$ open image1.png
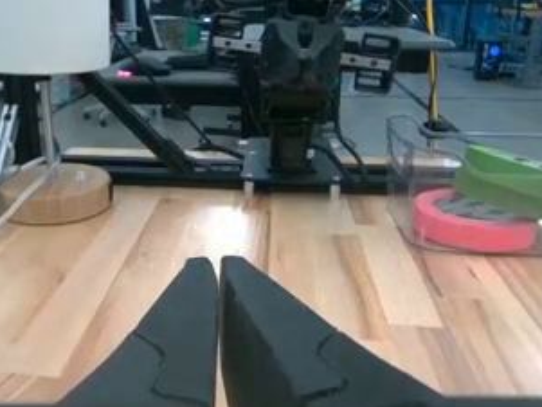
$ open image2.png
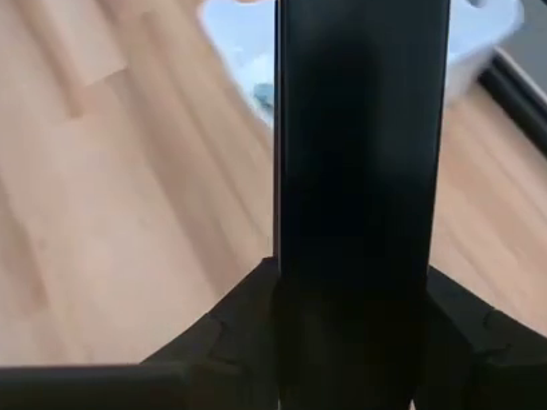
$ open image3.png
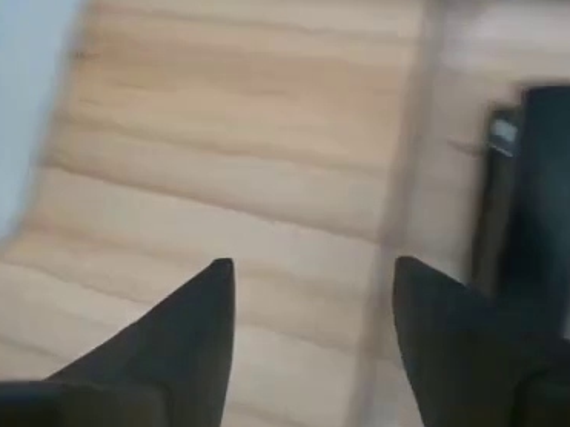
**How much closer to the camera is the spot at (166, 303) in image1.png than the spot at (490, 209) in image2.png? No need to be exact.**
24 cm.

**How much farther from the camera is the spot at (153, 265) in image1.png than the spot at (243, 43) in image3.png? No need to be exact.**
29 cm.

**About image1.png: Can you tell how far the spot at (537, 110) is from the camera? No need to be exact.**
499 cm.

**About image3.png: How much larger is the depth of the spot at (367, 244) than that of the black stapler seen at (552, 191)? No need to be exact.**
6 cm.

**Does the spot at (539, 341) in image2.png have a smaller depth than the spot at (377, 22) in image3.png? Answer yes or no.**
Yes.

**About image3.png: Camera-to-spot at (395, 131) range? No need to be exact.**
24 cm.

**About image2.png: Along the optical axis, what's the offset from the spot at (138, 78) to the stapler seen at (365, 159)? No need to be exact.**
-32 cm.

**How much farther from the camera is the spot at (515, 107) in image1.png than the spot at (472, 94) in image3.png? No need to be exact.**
489 cm.

